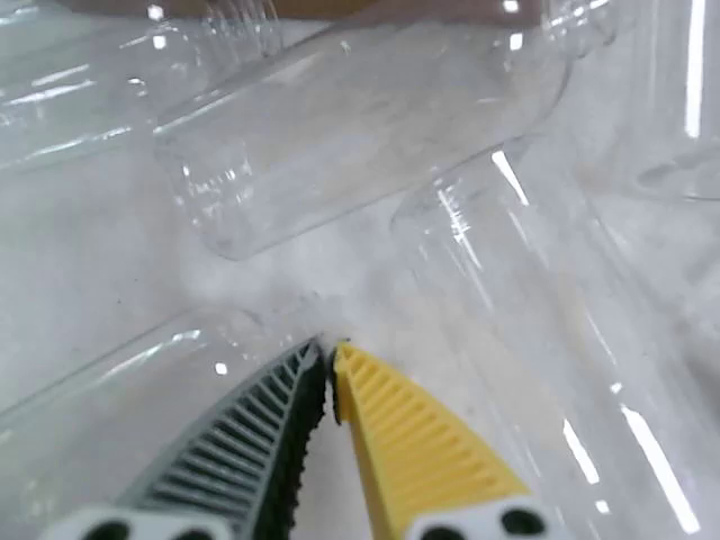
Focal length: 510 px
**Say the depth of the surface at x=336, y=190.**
14.8 cm

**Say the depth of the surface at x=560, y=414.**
12.9 cm

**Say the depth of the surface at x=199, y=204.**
15.6 cm

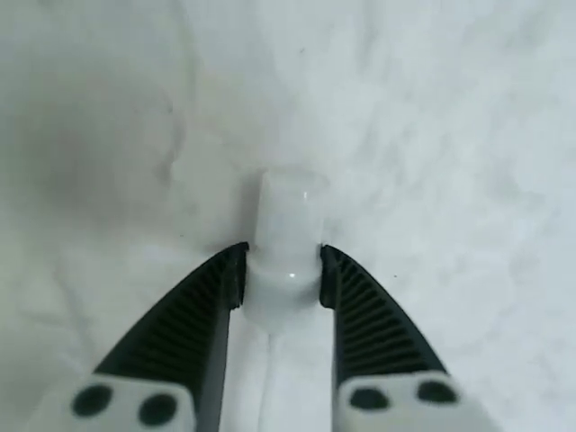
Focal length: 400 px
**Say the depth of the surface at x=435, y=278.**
12.8 cm

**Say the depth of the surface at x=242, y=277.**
12.4 cm

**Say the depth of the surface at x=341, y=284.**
11.4 cm

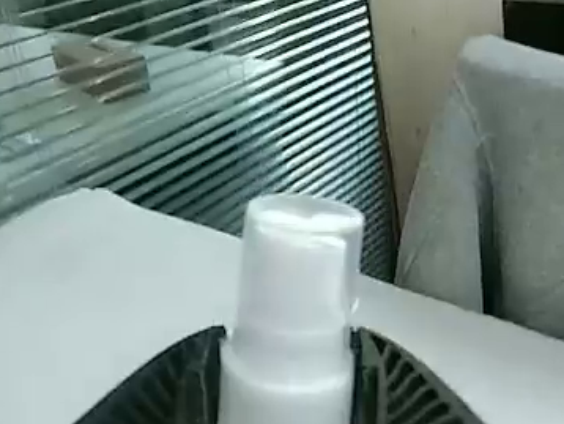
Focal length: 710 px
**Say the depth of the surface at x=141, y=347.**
53.9 cm

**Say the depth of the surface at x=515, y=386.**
46.4 cm

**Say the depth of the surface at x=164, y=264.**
63.9 cm

